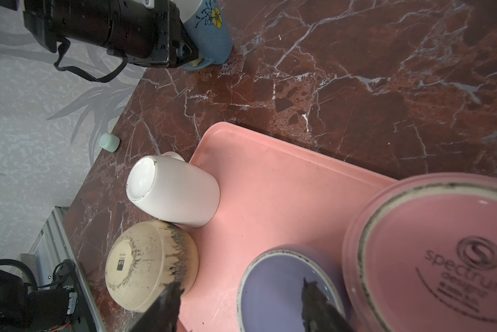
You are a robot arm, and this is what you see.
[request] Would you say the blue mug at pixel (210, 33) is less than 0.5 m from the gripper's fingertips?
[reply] Yes.
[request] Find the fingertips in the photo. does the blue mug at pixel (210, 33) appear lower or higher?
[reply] Higher.
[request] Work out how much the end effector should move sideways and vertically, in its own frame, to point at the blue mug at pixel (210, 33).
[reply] Left: 0.050 m and up: 0.141 m.
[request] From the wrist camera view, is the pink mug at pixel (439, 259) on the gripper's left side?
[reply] No.
